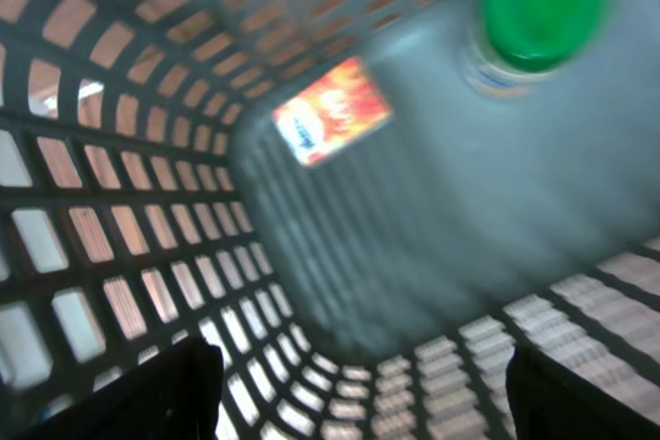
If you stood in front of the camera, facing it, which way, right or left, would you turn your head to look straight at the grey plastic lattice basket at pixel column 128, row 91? right
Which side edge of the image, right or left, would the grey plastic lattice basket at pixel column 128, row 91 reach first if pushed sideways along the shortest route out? left
